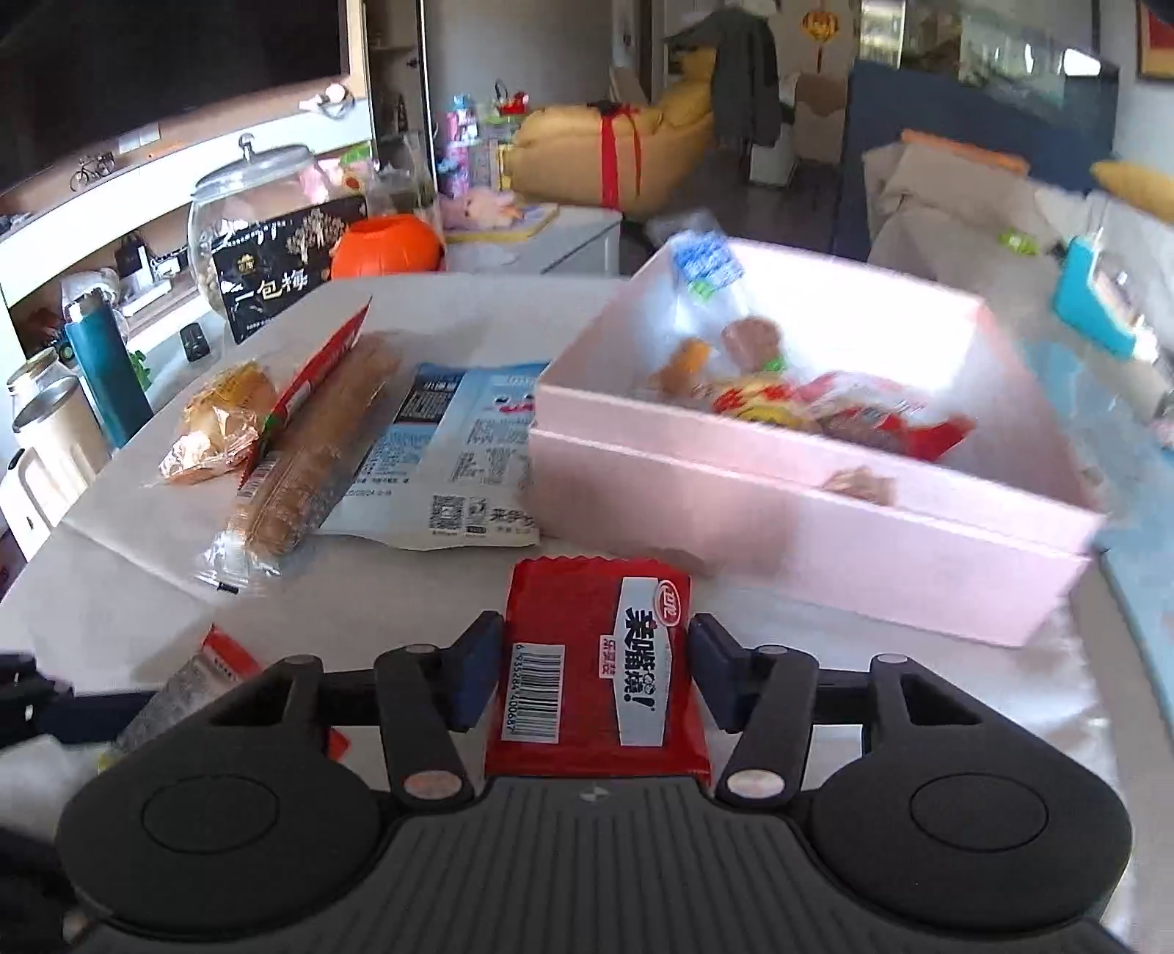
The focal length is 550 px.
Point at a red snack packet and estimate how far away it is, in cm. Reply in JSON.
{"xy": [596, 697], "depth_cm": 10.9}
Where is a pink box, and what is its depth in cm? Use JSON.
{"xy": [980, 544], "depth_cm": 14.1}
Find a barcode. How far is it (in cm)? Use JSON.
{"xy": [536, 667], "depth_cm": 11.4}
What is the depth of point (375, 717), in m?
0.082
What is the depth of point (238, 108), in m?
1.328
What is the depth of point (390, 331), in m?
0.359
